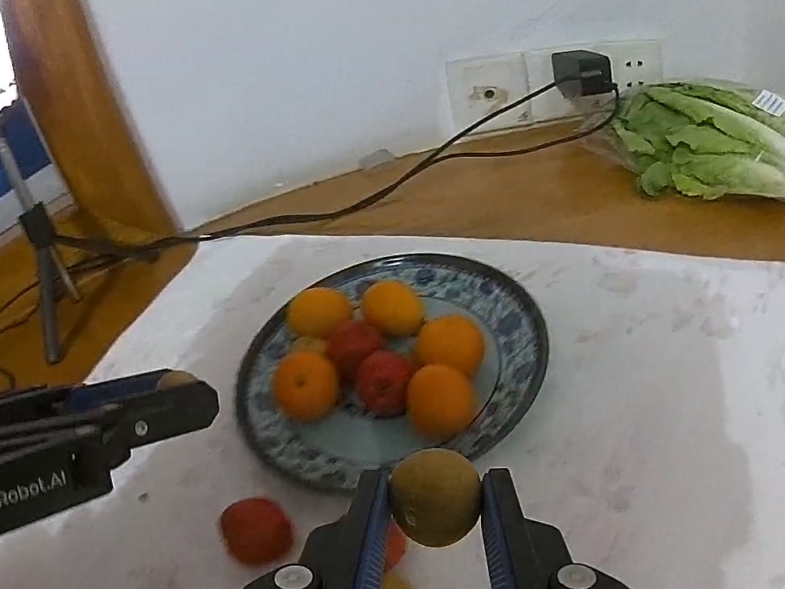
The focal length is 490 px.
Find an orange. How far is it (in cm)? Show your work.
Position in the image: (452, 342)
Opposite edges: (418, 333), (484, 351)
Span in the image = √((484 − 418)² + (351 − 333)²) = 68 px
Actual span ≈ 3.4 cm
Depth = focal length × actual span ÷ span in the image = 490 × 3.4 ÷ 68 = 24.5 cm
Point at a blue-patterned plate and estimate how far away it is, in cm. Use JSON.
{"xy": [323, 454], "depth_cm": 23.9}
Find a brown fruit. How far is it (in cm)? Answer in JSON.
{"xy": [434, 486], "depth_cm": 10.7}
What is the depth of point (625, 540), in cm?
18.8
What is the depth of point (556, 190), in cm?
40.3
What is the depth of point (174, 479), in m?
0.246
